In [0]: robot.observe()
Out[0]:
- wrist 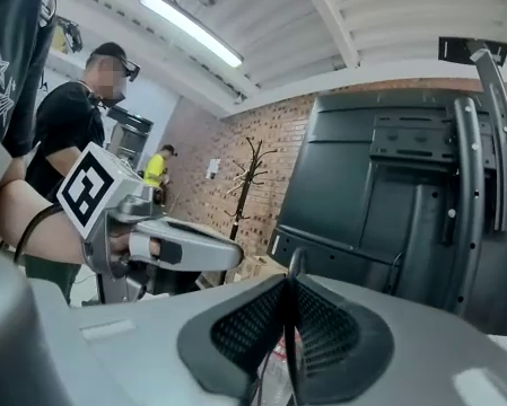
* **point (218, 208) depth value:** 219.9cm
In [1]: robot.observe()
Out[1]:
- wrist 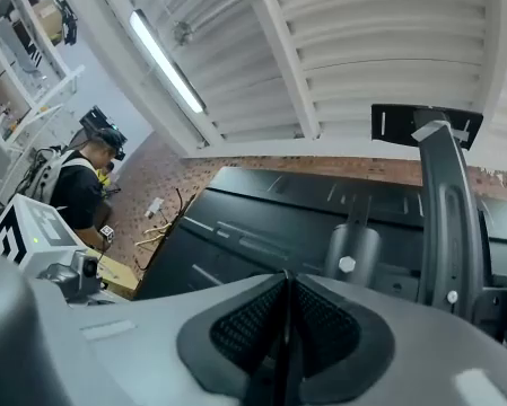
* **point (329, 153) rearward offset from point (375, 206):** 104.9cm
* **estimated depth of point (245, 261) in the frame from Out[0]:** 108.5cm
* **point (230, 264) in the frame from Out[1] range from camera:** 24.0cm
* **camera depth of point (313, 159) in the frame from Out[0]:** 54.8cm
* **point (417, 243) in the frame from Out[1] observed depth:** 19.2cm
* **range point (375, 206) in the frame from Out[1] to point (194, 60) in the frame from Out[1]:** 221.2cm
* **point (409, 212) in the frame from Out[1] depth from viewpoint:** 22.6cm
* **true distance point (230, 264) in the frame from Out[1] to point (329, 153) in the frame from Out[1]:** 137.2cm
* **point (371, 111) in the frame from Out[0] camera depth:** 42.9cm
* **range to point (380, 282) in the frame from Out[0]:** 30.6cm
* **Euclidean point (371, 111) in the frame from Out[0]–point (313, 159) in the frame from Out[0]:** 26.4cm
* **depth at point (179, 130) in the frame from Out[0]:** 445.9cm
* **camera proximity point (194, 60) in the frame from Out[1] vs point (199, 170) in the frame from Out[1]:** point (194, 60) in the frame from Out[1]
